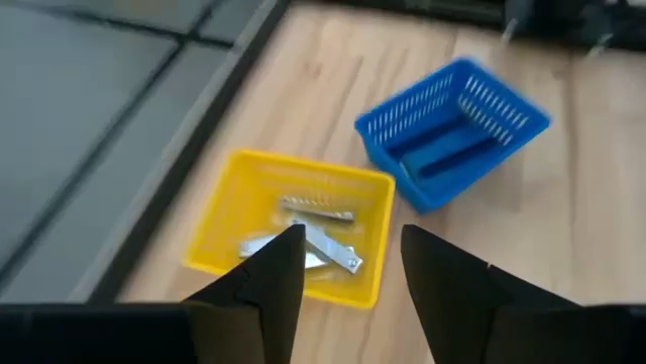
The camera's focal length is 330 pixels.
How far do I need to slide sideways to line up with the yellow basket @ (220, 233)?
Left: 0.100 meters.

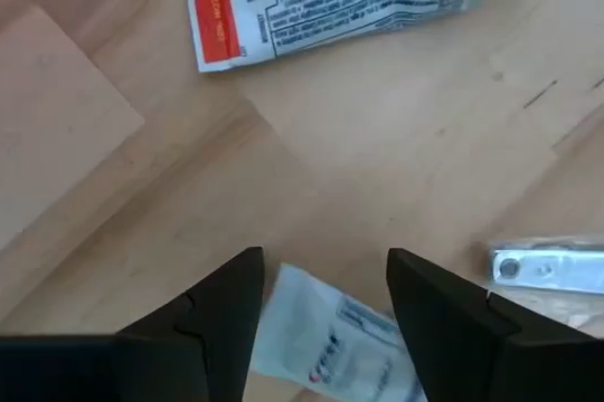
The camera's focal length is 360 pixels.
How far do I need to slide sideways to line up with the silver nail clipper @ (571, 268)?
Right: 0.074 meters.

